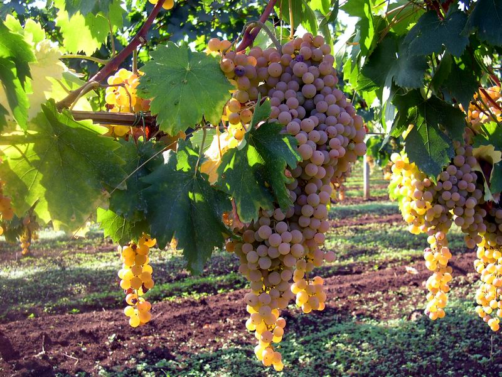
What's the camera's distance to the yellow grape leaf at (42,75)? approximately 93.1 cm
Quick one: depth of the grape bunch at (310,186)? approximately 93.7 cm
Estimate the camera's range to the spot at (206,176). approximately 95.6 cm
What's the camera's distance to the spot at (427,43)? approximately 120.2 cm
